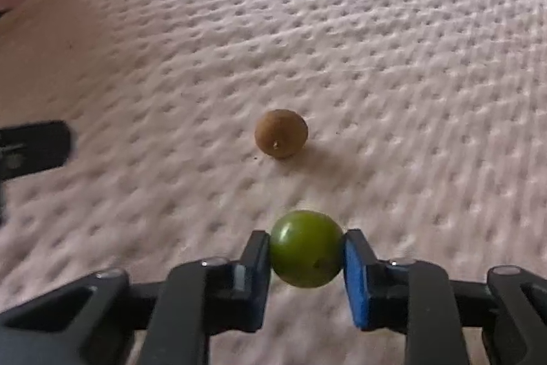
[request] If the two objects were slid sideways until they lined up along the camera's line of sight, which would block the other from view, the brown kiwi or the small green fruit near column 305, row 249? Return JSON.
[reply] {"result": "the small green fruit"}
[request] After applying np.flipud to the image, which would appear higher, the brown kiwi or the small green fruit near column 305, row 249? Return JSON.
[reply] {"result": "the small green fruit"}
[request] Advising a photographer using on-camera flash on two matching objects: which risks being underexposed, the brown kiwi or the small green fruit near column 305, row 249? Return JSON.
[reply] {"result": "the brown kiwi"}
